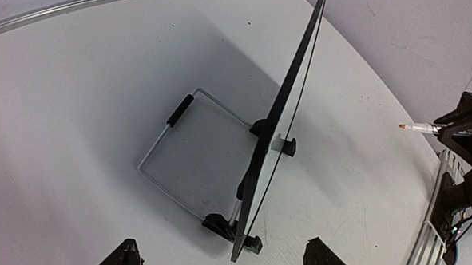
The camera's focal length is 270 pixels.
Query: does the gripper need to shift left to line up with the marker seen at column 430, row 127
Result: No
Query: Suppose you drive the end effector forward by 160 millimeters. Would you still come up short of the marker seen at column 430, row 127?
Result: No
